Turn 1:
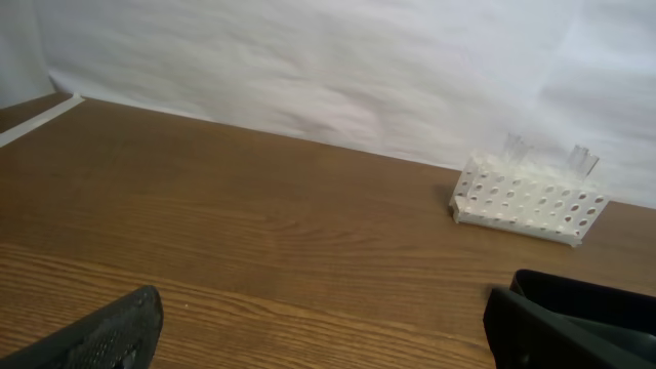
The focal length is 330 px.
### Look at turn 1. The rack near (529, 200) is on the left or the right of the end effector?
right

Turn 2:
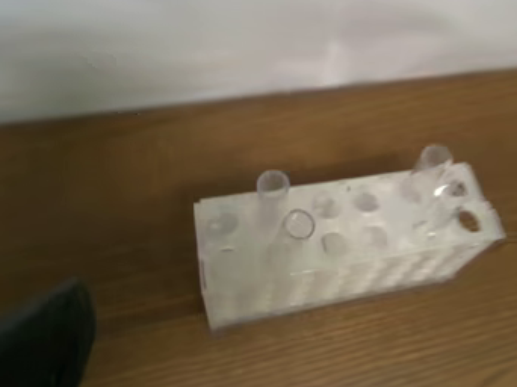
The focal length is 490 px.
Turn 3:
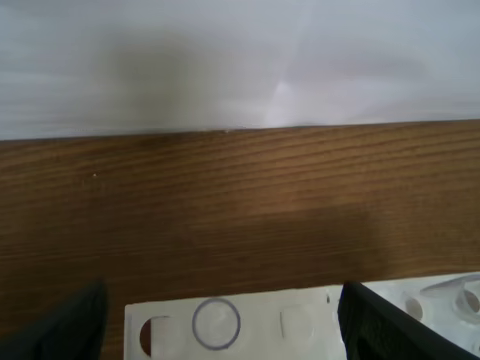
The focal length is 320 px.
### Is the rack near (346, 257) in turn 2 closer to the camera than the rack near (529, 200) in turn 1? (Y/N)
Y

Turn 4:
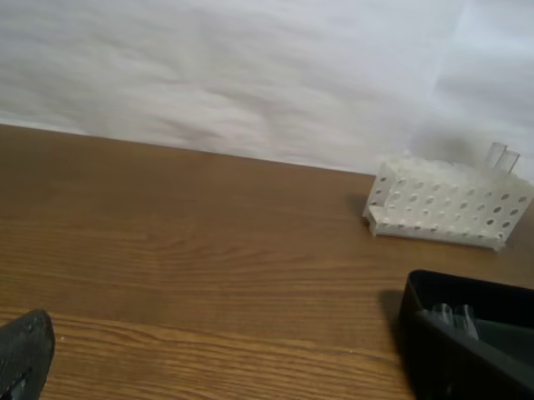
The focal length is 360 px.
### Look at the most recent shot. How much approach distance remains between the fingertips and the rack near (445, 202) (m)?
0.34 m

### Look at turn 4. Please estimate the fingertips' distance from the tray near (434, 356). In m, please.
0.05 m

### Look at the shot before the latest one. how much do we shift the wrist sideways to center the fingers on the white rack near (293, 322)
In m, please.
right 0.03 m

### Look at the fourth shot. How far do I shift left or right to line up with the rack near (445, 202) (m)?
right 0.27 m

